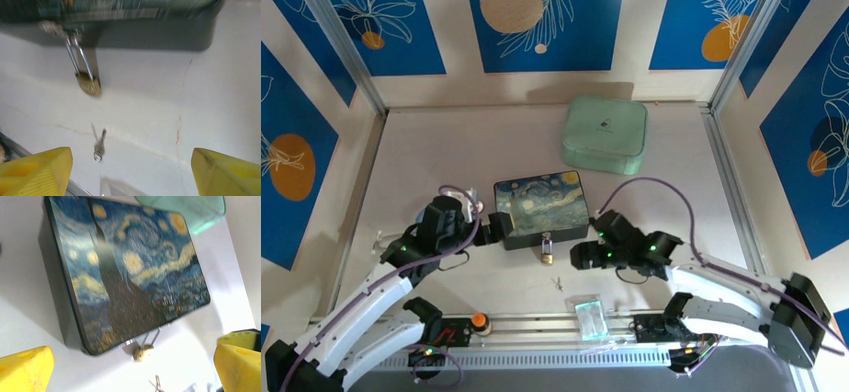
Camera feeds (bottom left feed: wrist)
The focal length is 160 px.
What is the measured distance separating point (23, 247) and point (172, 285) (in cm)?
21.3

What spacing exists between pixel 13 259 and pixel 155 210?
214 mm

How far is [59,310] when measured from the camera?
0.22 m

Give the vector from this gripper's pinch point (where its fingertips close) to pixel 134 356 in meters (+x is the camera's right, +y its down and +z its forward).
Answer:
(0.004, 0.071, 0.175)

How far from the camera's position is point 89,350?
0.490 feet

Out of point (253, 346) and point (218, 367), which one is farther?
point (253, 346)

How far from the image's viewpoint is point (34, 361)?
0.257 feet

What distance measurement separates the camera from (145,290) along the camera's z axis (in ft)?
0.68

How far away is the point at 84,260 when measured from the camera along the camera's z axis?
16.7 cm

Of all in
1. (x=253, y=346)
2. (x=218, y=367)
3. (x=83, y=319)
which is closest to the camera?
(x=218, y=367)

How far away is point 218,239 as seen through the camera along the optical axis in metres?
0.57

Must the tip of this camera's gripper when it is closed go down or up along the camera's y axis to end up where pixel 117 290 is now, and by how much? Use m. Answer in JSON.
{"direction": "up", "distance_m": 0.038}

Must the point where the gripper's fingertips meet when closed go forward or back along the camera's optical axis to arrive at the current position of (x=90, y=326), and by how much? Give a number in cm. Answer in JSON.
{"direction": "forward", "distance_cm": 6.2}

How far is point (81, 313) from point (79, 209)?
0.11 m

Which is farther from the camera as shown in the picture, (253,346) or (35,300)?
(253,346)

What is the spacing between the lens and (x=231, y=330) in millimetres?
484

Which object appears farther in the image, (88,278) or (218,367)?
(88,278)

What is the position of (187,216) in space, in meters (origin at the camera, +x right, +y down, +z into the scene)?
(0.140, -0.191, 0.394)

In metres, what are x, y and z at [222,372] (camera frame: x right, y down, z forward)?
(0.050, 0.043, 0.086)

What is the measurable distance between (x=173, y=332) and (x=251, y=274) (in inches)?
21.65

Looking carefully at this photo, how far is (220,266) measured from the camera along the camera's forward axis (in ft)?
1.75

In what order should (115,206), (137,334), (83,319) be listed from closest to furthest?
(83,319) → (137,334) → (115,206)

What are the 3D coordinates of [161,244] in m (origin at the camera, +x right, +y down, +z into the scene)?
(0.047, -0.076, 0.243)

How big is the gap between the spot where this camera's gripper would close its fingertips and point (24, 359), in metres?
0.06

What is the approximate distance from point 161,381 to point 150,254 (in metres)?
0.23

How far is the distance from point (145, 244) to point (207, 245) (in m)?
0.37

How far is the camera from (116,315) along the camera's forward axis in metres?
0.17
